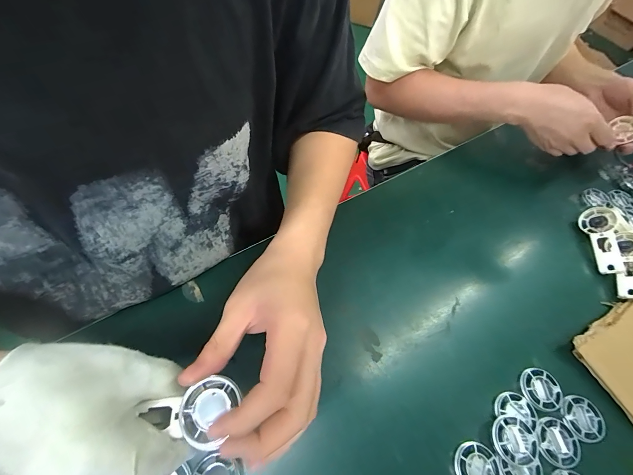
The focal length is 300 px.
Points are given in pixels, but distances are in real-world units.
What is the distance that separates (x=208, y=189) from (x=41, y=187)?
112 millimetres

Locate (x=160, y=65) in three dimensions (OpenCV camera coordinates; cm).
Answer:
(-8.9, -9.8, 17.3)

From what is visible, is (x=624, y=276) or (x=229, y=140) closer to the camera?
(x=229, y=140)

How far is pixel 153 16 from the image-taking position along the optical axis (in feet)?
0.516

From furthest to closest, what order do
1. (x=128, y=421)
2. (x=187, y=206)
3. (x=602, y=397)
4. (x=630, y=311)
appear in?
(x=630, y=311)
(x=602, y=397)
(x=187, y=206)
(x=128, y=421)

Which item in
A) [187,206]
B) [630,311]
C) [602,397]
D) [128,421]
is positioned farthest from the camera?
[630,311]

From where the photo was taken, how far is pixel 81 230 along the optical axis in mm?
212

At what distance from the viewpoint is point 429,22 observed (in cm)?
42.0

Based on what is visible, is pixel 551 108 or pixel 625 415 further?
pixel 551 108

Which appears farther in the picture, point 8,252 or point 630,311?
point 630,311

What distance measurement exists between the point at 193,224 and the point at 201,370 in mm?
147

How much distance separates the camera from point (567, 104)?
1.316 ft

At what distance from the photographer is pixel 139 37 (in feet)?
0.520

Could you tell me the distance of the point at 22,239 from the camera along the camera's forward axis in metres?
0.195

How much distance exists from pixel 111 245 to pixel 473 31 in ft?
1.744

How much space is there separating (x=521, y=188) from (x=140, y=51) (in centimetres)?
52.2

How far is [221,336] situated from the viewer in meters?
0.207

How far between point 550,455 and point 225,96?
41.1 cm

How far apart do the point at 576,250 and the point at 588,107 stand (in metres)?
0.190

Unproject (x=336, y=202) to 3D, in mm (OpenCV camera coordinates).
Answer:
(21, -38, 329)

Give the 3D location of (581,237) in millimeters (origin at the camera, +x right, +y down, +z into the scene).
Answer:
(369, 0, 420)

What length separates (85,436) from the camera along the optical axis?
5.97 inches

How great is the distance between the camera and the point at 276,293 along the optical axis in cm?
20.5
